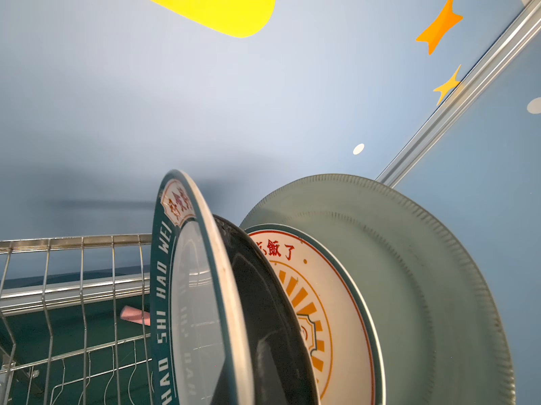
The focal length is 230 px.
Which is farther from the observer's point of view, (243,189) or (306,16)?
(243,189)

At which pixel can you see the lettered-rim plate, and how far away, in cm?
[166, 280], 17.3 cm

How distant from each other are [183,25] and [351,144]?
1.215 ft

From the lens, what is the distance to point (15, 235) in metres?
0.280

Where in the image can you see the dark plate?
(261, 316)

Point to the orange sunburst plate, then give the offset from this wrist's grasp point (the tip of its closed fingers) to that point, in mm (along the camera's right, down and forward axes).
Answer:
(321, 308), offset (47, 12, 73)

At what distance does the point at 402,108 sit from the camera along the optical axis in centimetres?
49.4

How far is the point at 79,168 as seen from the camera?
0.269 meters

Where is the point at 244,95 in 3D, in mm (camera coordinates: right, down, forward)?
(-37, -133, 314)

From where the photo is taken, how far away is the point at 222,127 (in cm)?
33.0

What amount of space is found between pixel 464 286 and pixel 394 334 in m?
0.049

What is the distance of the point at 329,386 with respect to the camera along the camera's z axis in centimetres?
14.7

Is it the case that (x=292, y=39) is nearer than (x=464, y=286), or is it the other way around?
(x=464, y=286)

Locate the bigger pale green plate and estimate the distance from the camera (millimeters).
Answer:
[416, 280], 145 millimeters

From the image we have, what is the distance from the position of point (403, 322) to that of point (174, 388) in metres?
0.172

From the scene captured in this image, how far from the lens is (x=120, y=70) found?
0.754ft

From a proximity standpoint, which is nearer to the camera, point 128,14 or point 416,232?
point 416,232

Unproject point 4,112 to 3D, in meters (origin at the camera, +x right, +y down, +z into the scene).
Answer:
(-0.263, -0.085, 0.203)

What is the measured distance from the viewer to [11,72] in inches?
7.49

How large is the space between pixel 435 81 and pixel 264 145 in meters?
0.351

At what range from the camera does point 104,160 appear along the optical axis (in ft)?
0.913
